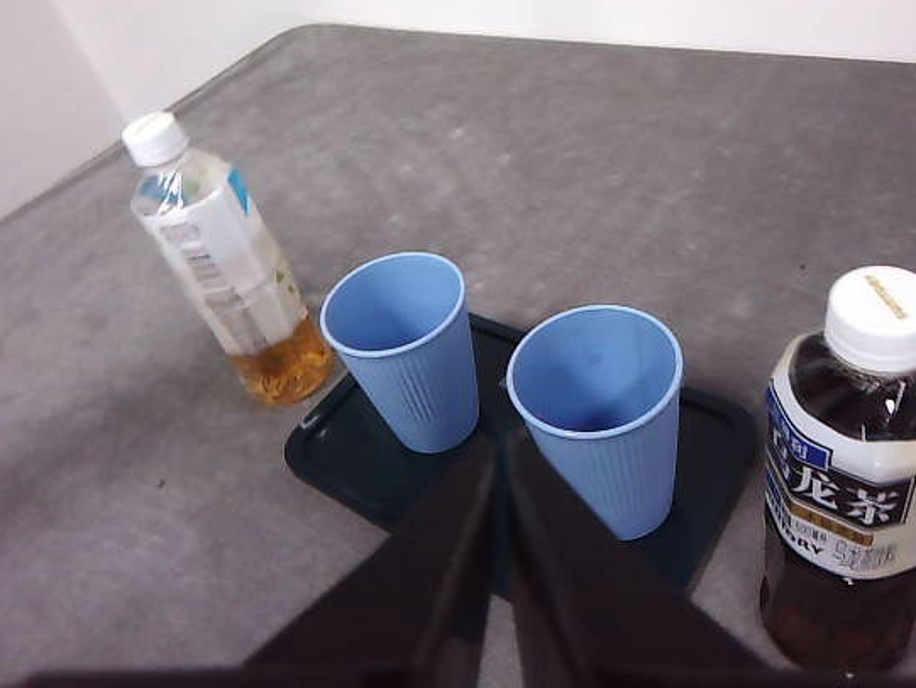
The dark tea bottle, relative to the gripper: left side or right side?
right

The black tray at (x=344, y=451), relative to the gripper: left side or right side?
left

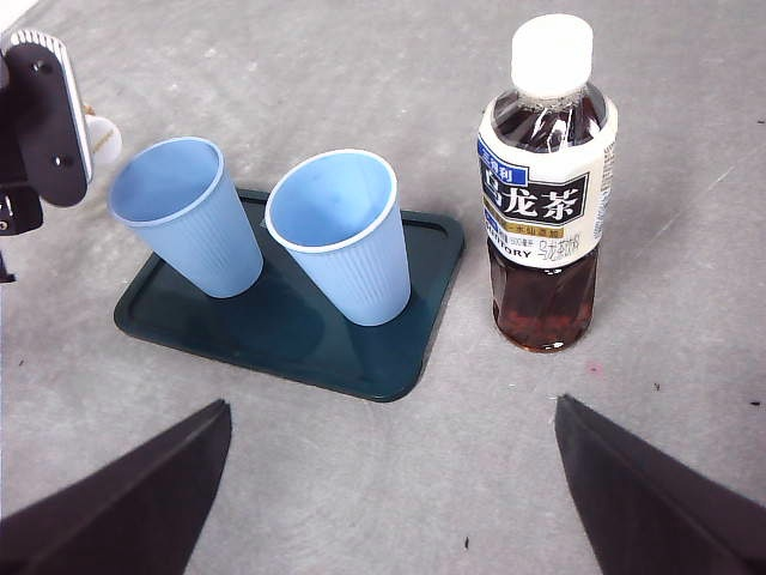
The black tray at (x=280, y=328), relative to the gripper: left side or right side?
left

The white cap at (x=552, y=48), relative to the gripper: left side or right side?
right

